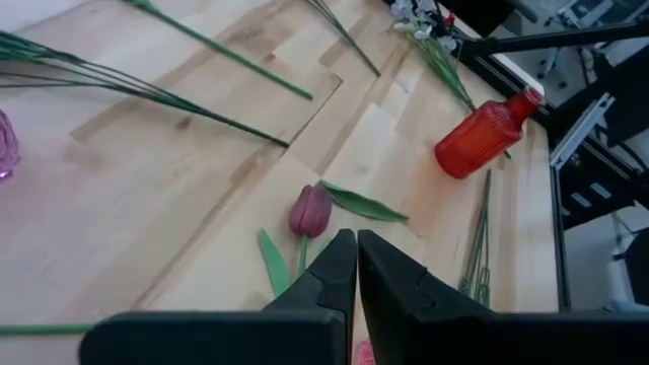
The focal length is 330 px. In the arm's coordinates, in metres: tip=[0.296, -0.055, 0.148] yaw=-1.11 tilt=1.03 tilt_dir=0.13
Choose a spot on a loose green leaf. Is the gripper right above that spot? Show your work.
Loose green leaf: pixel (366, 206)
Spot straight below the gripper: (237, 326)
Offset right in the image ≈ 0.109 m
Offset up in the image ≈ 0.120 m
Image right, in the arm's axes = (cos(yaw), sin(yaw)) = (cos(-1.11), sin(-1.11)) = (0.445, -0.896)
Image up, in the arm's axes = (-sin(yaw), cos(yaw)) = (0.896, 0.445)
Move = offset right × image right + offset up × image up = 0.109 × (0.445, -0.896) + 0.120 × (0.896, 0.445) = (0.156, -0.044) m
New position = tip + move = (0.296, -0.055) + (0.156, -0.044) = (0.452, -0.099) m
Distance to move = √(0.156² + (-0.044)²) = 0.162 m
Lined up (within 0.02 m)? 0.162 ≥ 0.02, so no
